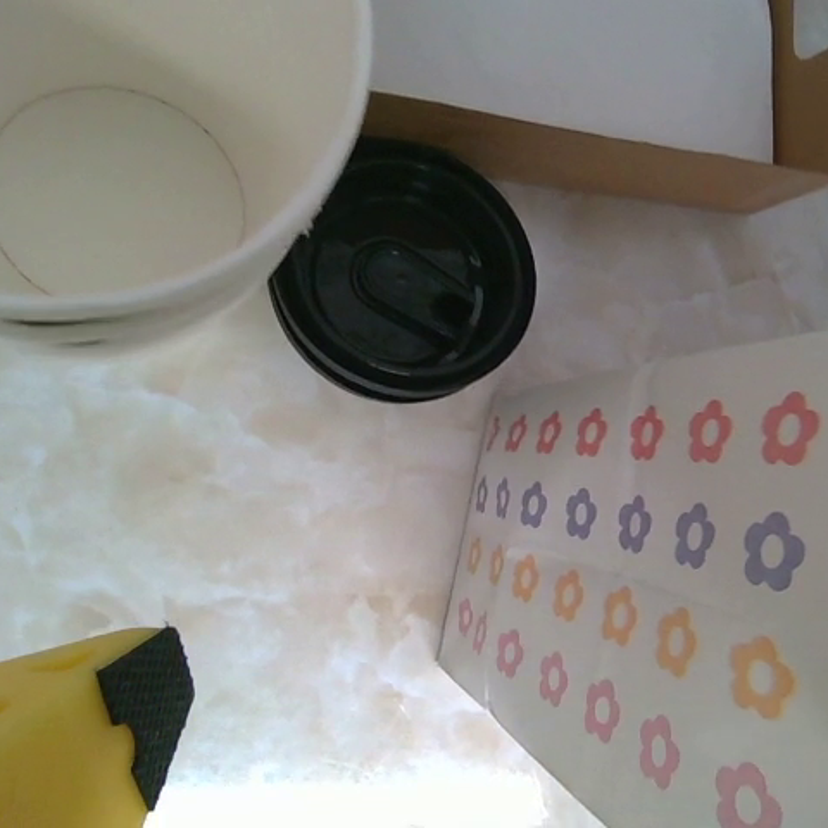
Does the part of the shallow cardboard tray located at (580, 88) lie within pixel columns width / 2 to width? yes
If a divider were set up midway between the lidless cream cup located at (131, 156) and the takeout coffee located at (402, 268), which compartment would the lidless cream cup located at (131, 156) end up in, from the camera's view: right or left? left
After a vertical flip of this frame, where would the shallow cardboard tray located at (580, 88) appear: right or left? right
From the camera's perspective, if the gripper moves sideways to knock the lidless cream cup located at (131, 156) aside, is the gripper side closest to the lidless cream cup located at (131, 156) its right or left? left
